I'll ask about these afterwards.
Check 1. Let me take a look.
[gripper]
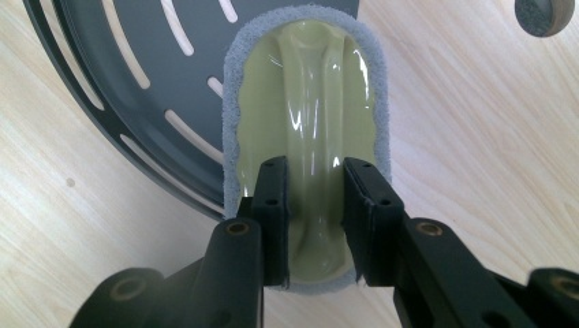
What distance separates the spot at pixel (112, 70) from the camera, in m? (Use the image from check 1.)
0.213
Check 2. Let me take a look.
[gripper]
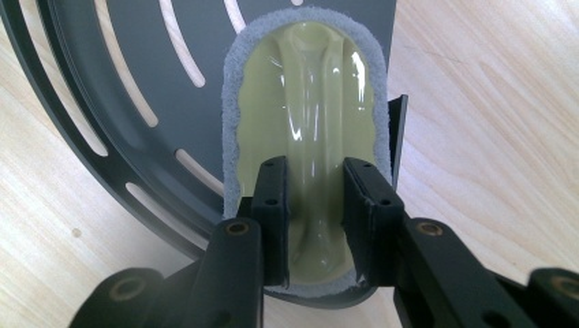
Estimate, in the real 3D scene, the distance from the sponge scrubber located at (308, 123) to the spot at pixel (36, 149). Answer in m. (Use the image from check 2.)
0.196
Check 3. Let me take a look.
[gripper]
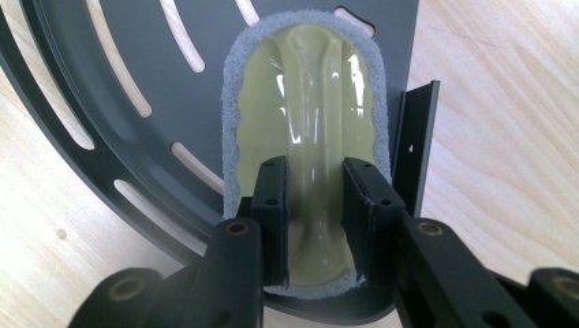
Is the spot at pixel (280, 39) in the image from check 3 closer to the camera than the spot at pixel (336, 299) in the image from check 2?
Yes.
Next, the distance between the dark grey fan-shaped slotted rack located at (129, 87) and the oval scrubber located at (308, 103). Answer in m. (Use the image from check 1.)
0.172
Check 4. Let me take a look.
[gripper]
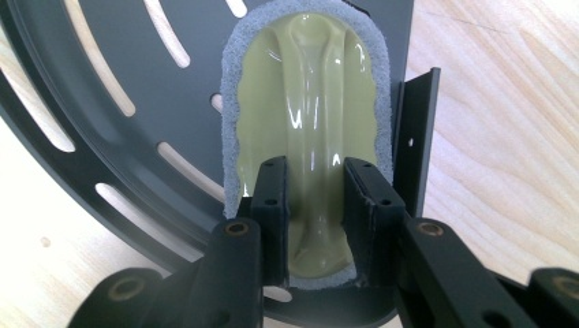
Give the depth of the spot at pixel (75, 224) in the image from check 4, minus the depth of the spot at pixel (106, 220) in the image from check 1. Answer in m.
-0.055
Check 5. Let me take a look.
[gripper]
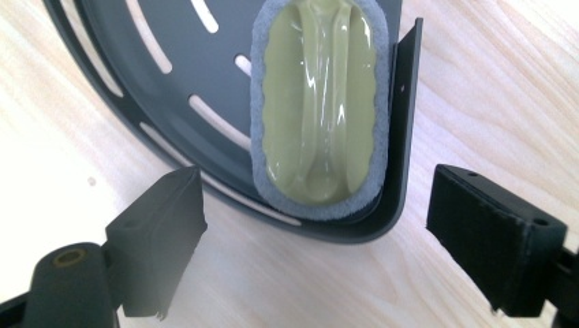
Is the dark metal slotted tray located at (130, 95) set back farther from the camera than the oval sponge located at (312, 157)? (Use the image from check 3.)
Yes.
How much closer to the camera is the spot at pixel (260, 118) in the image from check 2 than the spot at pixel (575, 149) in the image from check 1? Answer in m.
0.126
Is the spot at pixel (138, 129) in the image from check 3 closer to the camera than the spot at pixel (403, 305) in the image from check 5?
Yes.
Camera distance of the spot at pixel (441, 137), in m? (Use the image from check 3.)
0.176
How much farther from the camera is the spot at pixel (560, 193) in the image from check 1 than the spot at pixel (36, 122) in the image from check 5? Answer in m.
0.050
